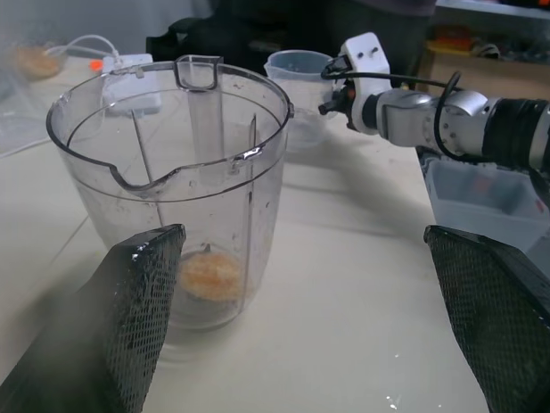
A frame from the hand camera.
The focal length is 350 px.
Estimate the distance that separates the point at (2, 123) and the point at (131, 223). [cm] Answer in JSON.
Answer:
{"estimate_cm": 44.6}
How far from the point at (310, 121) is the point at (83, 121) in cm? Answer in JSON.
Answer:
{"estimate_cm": 33.8}
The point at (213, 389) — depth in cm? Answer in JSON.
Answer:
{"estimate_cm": 25.5}
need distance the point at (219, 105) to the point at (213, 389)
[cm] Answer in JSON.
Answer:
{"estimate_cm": 20.9}
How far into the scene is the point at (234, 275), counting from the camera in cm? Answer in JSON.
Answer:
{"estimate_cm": 24.3}
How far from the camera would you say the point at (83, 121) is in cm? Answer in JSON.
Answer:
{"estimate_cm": 20.5}
